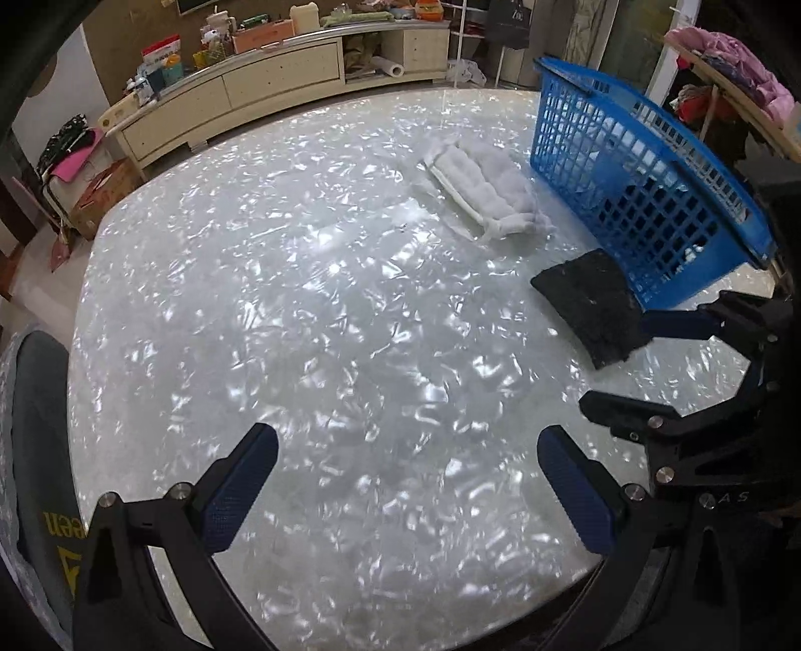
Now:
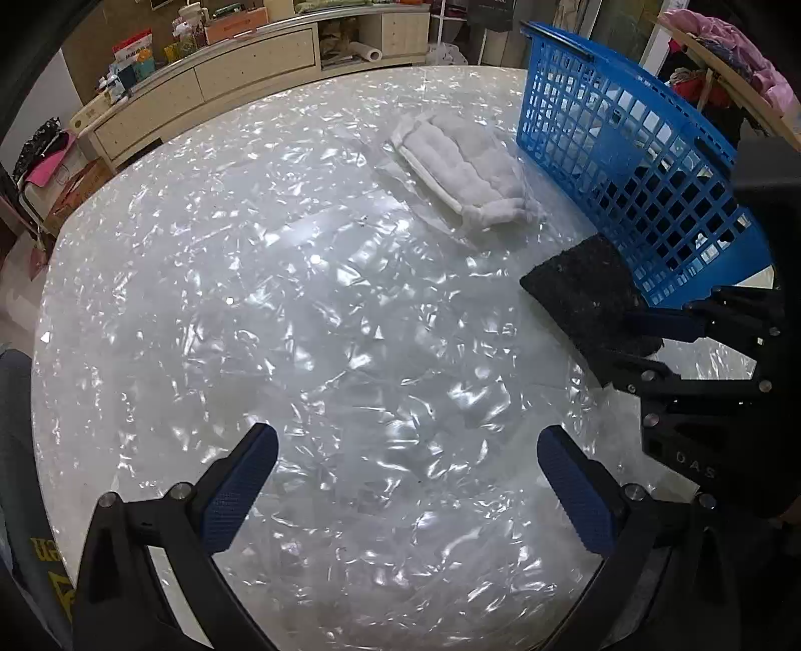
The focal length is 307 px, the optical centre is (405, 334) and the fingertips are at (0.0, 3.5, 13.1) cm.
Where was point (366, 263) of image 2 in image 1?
[406, 261]
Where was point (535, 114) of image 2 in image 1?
[545, 140]
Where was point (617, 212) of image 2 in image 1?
[612, 224]
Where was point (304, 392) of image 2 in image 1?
[354, 361]
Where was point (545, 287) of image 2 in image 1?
[551, 287]
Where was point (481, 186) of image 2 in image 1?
[499, 202]
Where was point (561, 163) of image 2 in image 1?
[567, 182]
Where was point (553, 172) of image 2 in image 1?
[560, 190]
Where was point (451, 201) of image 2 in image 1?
[475, 214]
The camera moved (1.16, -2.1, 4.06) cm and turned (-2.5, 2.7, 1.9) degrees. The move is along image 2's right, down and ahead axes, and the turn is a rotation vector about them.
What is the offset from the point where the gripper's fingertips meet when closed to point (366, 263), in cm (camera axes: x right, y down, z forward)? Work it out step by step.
Same point in image 1: (406, 261)
Lens distortion: small
With the camera's turn undone = (406, 261) rotated by (2.5, -2.7, -1.9) degrees = (389, 247)
Parallax in x = 389 − 366 = 23 px
Pixels from centre = 389 − 405 = -16 px
Depth = (focal length × move right − pixels from centre × move ahead) ÷ parallax = (307 × 1.16 − (-16) × 4.06) ÷ 23 = (356.12 − (-64.96)) ÷ 23 = 421.08 ÷ 23 = 18.3 cm
Right of the camera ≈ -2.4 cm
Down from the camera ≈ -4.4 cm
From the fingertips = (right, down, depth) − fingertips = (-2.4, -4.4, 18.3) − (0.0, 3.5, 13.1) = (-2.4, -7.9, 5.2) cm
If I closed now, would that point be between the fingertips? no
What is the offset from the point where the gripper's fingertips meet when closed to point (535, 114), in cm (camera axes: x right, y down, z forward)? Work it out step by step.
Same point in image 1: (545, 140)
Lens distortion: too large to triangulate
Depth by eye ≈ 19.3 cm
Right of the camera ≈ 11.0 cm
Down from the camera ≈ -18.7 cm
From the fingertips = (right, down, depth) − fingertips = (11.0, -18.7, 19.3) − (0.0, 3.5, 13.1) = (11.0, -22.2, 6.2) cm
If I closed now, would that point be between the fingertips? no
